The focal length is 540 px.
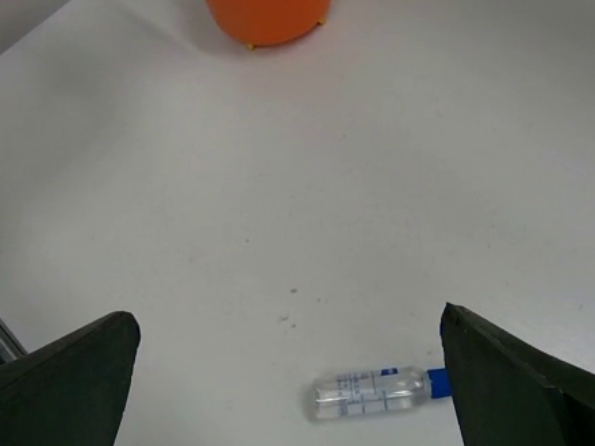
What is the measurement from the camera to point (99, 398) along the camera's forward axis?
0.397ft

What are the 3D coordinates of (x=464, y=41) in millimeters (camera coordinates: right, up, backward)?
(181, 197, -584)

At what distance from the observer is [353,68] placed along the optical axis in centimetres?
59.2

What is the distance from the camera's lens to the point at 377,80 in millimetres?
578

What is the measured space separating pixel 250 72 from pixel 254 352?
0.324m

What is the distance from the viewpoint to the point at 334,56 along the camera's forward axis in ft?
1.987

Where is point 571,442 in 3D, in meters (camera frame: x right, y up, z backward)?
(0.039, -0.032, -0.074)

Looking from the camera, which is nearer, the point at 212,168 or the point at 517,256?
the point at 517,256

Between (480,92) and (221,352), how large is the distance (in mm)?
363

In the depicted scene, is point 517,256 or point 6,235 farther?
point 6,235

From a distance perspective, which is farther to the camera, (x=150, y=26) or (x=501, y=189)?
(x=150, y=26)

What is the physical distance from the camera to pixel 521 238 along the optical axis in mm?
466

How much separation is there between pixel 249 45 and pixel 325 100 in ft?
0.394

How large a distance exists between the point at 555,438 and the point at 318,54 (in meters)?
0.577

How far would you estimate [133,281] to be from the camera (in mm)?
512

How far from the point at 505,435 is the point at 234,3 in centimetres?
54.6

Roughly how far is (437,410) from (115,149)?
428 millimetres

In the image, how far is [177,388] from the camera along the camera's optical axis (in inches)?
17.88

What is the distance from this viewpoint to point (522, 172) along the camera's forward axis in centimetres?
49.6

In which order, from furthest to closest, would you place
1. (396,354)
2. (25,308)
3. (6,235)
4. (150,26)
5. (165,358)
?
1. (150,26)
2. (6,235)
3. (25,308)
4. (165,358)
5. (396,354)

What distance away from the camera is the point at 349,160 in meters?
0.535

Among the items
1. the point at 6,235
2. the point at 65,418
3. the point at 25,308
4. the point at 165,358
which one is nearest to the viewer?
the point at 65,418

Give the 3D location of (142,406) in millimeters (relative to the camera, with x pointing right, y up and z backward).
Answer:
(-133, -157, -452)
